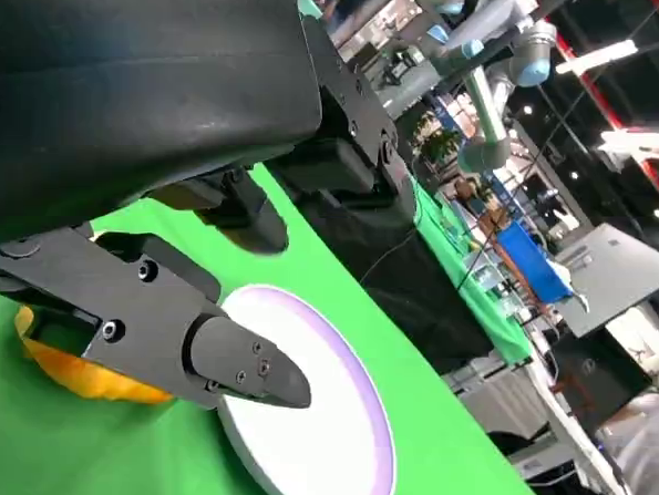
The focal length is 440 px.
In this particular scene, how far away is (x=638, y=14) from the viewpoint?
13.459ft

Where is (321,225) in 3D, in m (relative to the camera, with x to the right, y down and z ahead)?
(-0.021, -0.058, 1.156)

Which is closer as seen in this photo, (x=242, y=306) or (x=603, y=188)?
(x=242, y=306)

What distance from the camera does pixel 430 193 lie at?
1.530 meters

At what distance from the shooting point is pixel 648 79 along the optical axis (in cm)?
446.0

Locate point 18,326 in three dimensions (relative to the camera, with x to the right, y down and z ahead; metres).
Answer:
(-0.148, 0.037, 0.204)

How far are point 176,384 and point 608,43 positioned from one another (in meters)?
5.864

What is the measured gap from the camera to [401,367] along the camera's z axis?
59.1 cm

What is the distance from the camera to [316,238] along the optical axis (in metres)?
0.660

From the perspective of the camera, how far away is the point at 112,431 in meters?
0.214

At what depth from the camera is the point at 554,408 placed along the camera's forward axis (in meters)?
1.184

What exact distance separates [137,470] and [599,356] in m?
1.481

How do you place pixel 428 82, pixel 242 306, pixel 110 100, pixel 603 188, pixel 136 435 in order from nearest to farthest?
pixel 110 100 < pixel 136 435 < pixel 242 306 < pixel 428 82 < pixel 603 188

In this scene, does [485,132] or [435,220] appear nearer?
[435,220]

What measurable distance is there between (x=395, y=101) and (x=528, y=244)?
2.865 ft

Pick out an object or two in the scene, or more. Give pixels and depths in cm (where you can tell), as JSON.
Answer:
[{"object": "plate", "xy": [325, 430], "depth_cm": 34.5}, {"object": "bread", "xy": [82, 368]}]

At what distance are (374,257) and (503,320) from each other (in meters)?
0.370

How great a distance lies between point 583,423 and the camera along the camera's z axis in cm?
125.6
